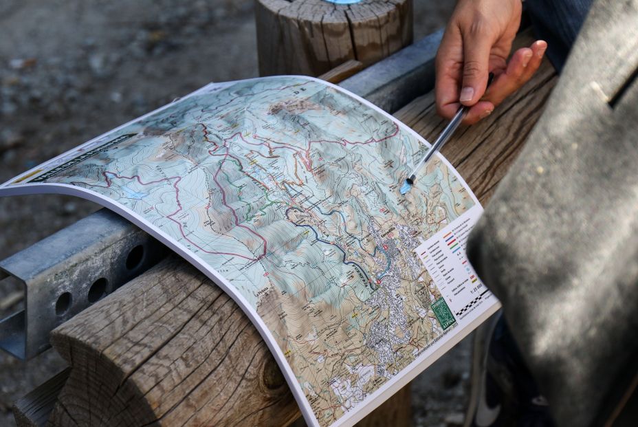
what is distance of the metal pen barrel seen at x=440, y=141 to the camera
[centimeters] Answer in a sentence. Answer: From where the picture was taken, the metal pen barrel seen at x=440, y=141 is about 104.4 cm away.
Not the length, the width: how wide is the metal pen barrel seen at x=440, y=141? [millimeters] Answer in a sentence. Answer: To grasp the metal pen barrel seen at x=440, y=141, the gripper must open about 10 mm.
